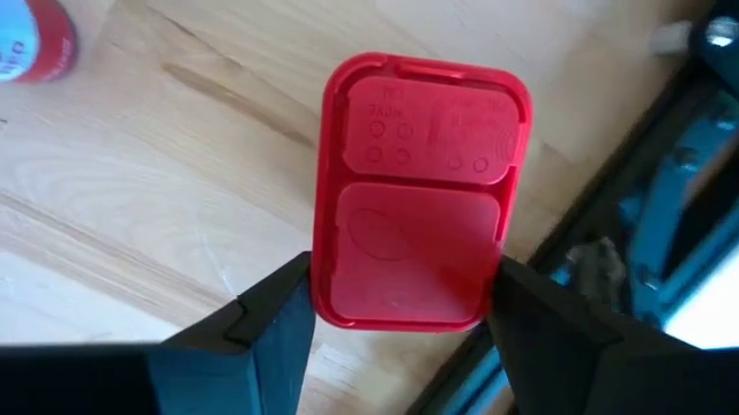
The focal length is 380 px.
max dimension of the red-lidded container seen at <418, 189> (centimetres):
6.5
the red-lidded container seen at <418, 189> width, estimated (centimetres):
4.6
